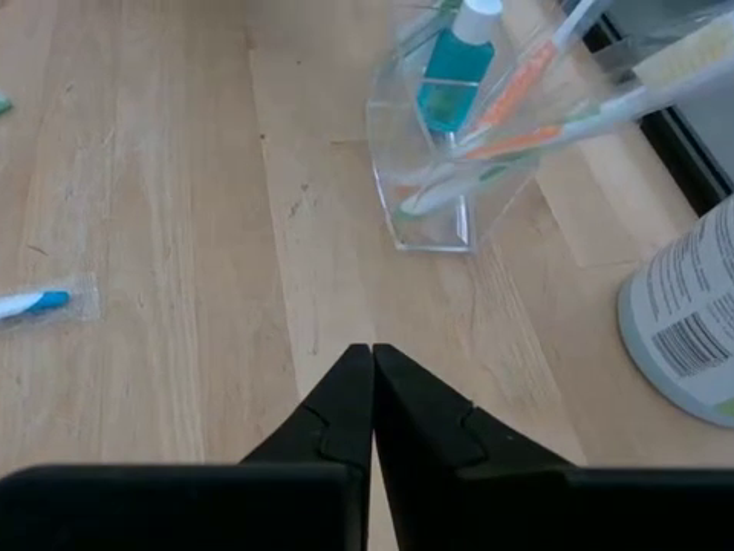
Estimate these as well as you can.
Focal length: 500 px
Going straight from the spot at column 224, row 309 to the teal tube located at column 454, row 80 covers 19 cm.
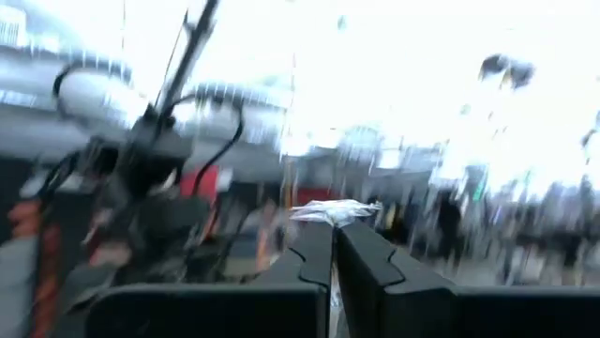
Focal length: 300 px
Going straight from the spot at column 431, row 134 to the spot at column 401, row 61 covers 133 cm.
